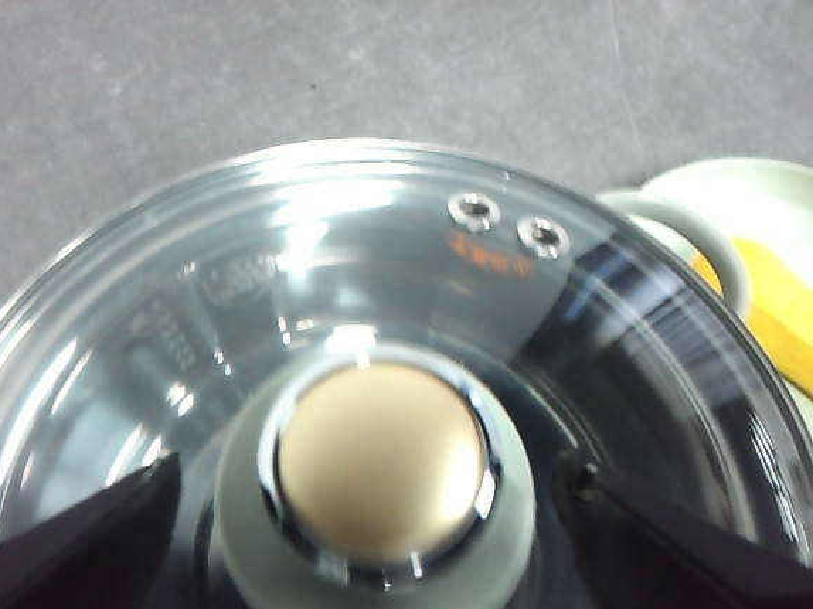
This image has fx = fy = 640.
Estimate the sideways and vertical offset of the lid at pixel <349, 397> from the gripper's line of sight. Reply in plain English. I'd say 0.4 centimetres left and 1.6 centimetres up.
Estimate the distance from the camera to the lid at pixel <349, 397>. Reply in plain English. Depth: 12.8 centimetres.
